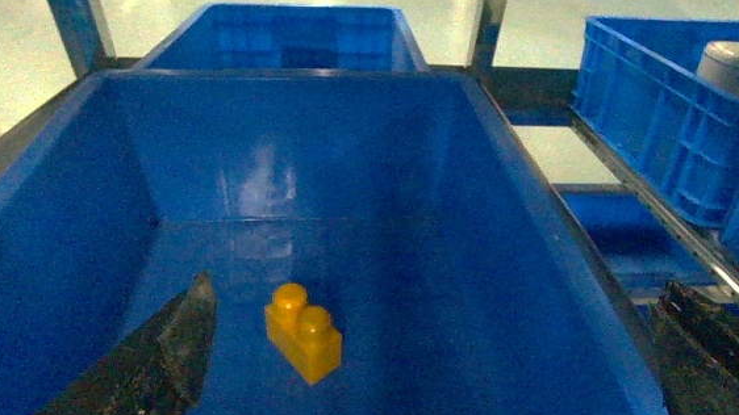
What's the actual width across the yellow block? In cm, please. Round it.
8

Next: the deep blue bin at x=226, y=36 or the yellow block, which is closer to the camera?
yellow block

